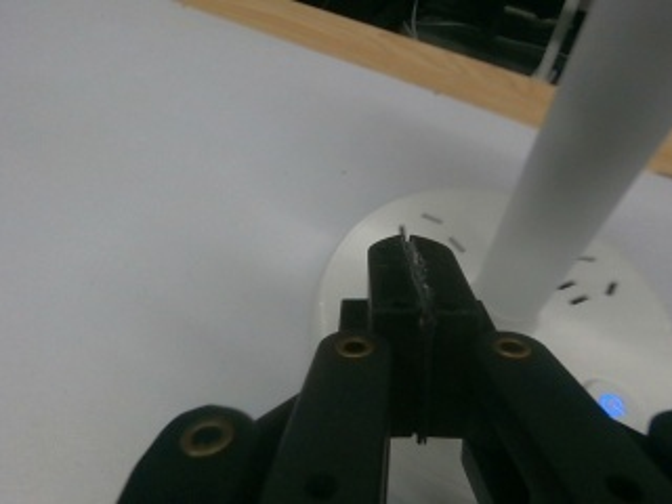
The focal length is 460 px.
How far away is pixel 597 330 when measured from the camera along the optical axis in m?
0.137

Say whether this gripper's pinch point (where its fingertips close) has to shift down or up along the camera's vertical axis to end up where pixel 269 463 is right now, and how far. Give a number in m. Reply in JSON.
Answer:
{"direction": "down", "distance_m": 0.021}

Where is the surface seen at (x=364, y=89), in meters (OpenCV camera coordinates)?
(0.017, -0.098, 0.275)

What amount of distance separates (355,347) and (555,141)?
5.9cm

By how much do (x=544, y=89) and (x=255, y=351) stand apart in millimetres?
291

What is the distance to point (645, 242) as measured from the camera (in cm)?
20.4

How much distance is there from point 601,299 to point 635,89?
0.296ft

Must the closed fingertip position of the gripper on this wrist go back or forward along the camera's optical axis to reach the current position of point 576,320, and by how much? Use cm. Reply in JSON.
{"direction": "forward", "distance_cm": 2.8}

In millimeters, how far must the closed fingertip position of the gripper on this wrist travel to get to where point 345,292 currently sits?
36

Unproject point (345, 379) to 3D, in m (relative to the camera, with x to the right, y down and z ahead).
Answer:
(0.001, 0.018, 0.065)

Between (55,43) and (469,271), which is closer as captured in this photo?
(469,271)

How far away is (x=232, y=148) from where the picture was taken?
0.234 meters

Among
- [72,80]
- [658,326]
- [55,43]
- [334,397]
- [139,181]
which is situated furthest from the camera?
[55,43]

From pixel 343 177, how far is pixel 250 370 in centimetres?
10.7

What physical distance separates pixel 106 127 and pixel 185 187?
66mm

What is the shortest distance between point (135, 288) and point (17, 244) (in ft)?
0.182

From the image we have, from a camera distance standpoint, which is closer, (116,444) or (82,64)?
(116,444)

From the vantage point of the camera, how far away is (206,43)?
30.2 cm

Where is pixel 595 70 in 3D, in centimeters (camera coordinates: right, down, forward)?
(4.6, -3.2, 7.8)

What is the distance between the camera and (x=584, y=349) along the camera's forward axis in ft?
0.437

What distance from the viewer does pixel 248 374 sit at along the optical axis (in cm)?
15.8

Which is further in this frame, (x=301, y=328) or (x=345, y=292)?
(x=301, y=328)

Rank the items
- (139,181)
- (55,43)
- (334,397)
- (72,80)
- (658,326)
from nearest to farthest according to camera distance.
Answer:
(334,397) → (658,326) → (139,181) → (72,80) → (55,43)

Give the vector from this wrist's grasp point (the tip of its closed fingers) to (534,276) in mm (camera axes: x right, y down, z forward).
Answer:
(37, 0, 4)

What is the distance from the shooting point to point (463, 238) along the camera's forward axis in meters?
0.160

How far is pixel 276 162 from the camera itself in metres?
0.229

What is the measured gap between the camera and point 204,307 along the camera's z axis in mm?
174
